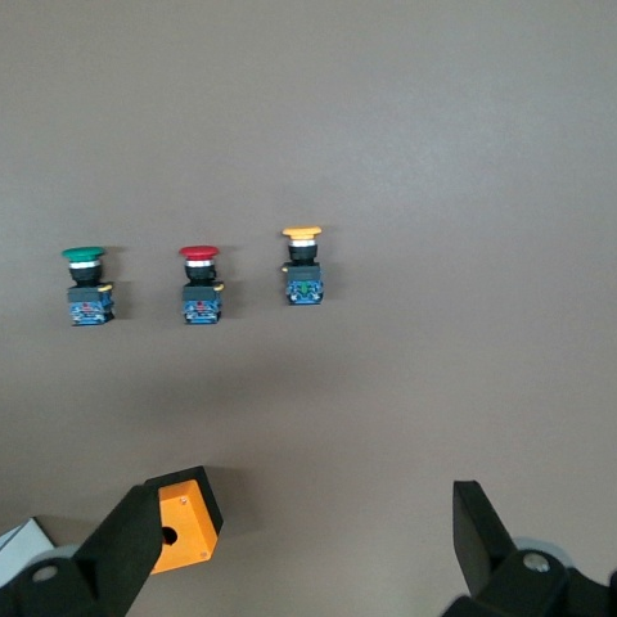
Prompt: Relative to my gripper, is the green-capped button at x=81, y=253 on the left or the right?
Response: left

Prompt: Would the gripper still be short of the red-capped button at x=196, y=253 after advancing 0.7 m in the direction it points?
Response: no

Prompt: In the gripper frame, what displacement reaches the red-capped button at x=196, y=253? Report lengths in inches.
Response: left by 5.0 in; up by 3.0 in; forward by 13.3 in

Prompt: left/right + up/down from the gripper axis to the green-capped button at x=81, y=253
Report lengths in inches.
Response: left by 9.5 in; up by 3.0 in

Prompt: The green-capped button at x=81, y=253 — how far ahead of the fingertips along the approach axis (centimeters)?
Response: 34.1 cm

